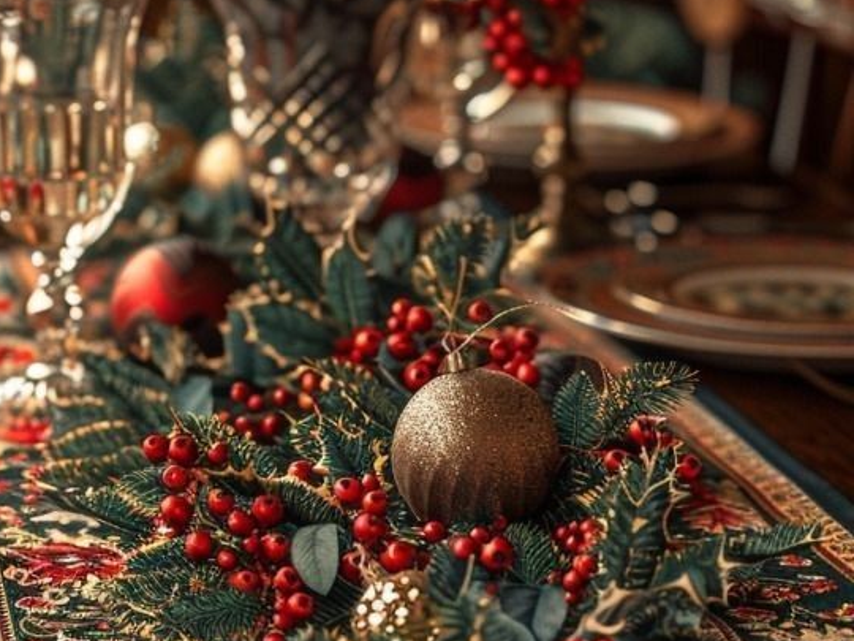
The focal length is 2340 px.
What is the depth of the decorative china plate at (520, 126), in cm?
201.0
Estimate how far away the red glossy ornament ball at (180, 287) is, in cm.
136.0
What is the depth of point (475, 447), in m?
1.013
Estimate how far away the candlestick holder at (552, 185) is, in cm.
170.4
